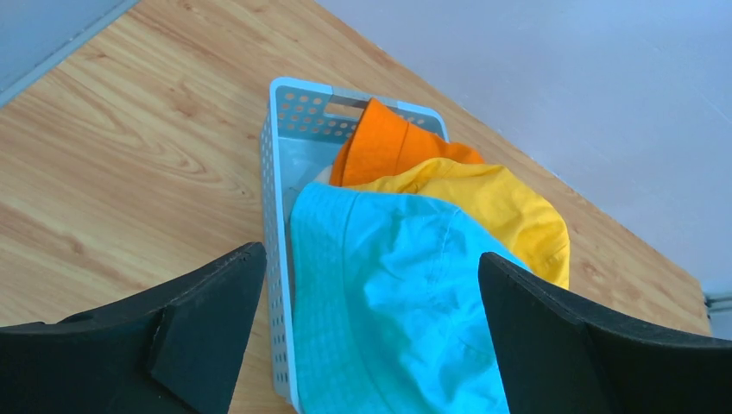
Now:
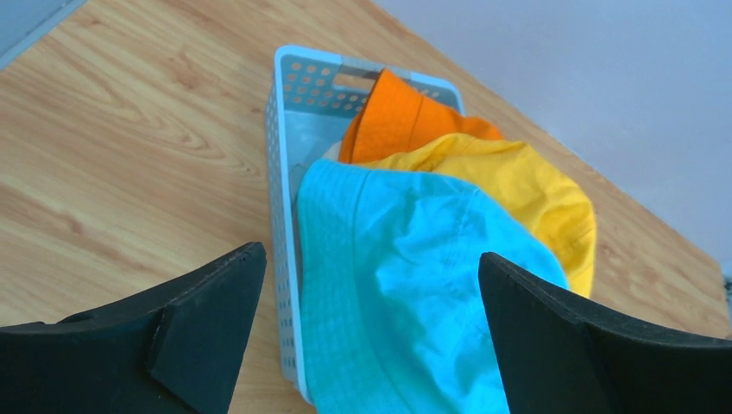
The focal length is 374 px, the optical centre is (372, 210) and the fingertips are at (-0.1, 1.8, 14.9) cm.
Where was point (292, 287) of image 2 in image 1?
[285, 304]
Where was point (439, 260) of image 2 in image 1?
[423, 276]
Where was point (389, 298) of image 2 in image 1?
[377, 312]
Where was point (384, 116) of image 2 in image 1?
[372, 141]
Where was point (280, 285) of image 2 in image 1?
[274, 303]
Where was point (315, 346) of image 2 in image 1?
[307, 360]
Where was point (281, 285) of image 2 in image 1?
[275, 303]
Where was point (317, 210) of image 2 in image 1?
[309, 230]
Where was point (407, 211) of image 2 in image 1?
[393, 230]
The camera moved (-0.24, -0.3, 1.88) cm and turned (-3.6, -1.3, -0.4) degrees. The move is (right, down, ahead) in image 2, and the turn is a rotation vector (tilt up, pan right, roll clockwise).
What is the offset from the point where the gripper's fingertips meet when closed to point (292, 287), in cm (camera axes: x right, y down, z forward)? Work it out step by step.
In image 1: (285, 304)
Lens distortion: small, but the point shifts too little to triangulate reliably
Depth by eye ≈ 26.5 cm
Right of the camera = (x - centre x) × depth / focal length = (292 - 372) × 26.5 / 374 = -5.7 cm
Down from the camera = (y - centre y) × depth / focal length = (287 - 210) × 26.5 / 374 = 5.5 cm
Offset = (right, down, depth) - fingertips = (-5.7, 5.5, 26.5) - (-0.1, 1.8, 14.9) = (-5.6, 3.7, 11.6) cm
Between the fingers? no
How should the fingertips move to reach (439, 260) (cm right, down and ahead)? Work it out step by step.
In image 1: (423, 276)
Lens distortion: small
Corrected for the turn = (423, 276) rotated by (3.6, 1.3, 0.4) degrees = (431, 253)
Disparity in x = 431 - 439 = -8 px, too small to triangulate
Depth by eye ≈ 24.1 cm
Right of the camera = (x - centre x) × depth / focal length = (439 - 372) × 24.1 / 374 = 4.3 cm
Down from the camera = (y - centre y) × depth / focal length = (260 - 210) × 24.1 / 374 = 3.2 cm
Offset = (right, down, depth) - fingertips = (4.3, 3.2, 24.1) - (-0.1, 1.8, 14.9) = (4.4, 1.4, 9.2) cm
Between the fingers? no
